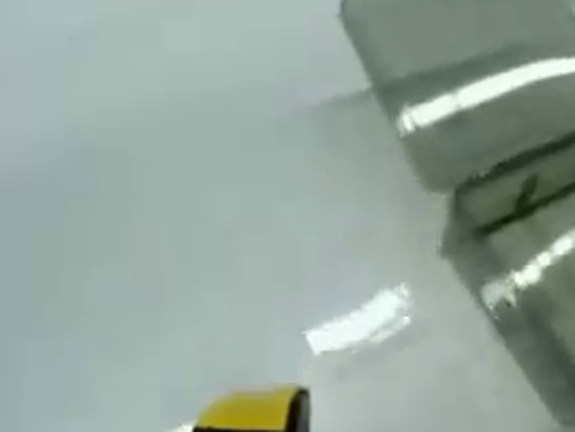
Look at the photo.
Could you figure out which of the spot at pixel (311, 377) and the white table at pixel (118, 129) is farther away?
the white table at pixel (118, 129)
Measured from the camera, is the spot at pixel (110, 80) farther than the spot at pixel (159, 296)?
yep
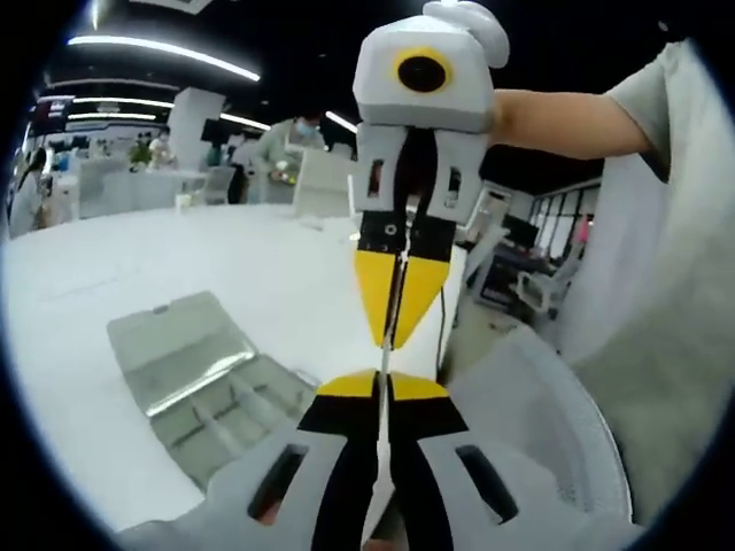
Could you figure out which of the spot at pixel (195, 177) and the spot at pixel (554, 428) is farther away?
the spot at pixel (195, 177)
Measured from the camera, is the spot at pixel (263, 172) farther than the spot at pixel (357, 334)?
yep
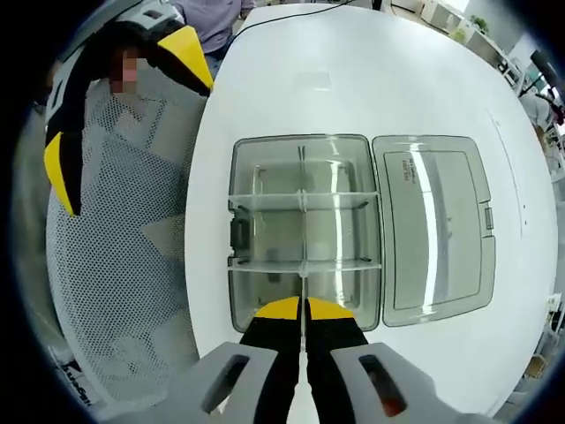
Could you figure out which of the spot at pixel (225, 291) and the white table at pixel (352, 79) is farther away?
the white table at pixel (352, 79)
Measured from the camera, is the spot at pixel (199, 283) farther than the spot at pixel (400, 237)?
yep
